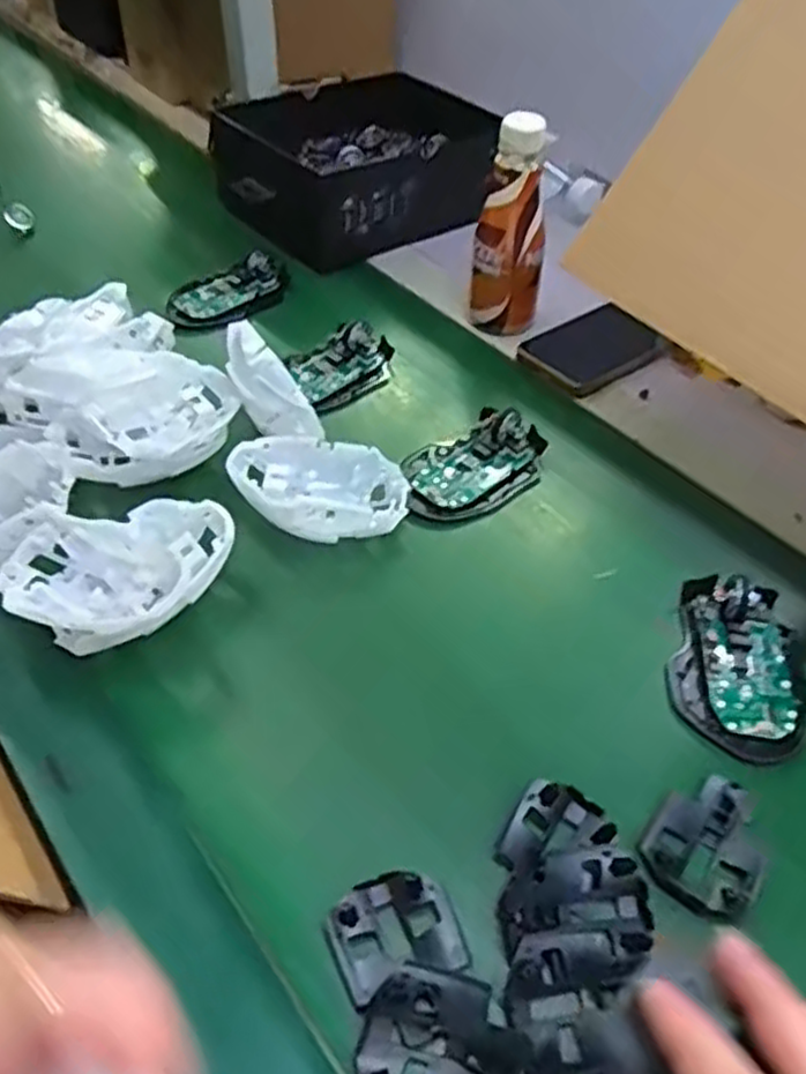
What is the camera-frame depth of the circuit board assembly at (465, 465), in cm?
56.6
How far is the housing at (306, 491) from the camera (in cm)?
53.9
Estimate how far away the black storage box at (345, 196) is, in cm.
81.6
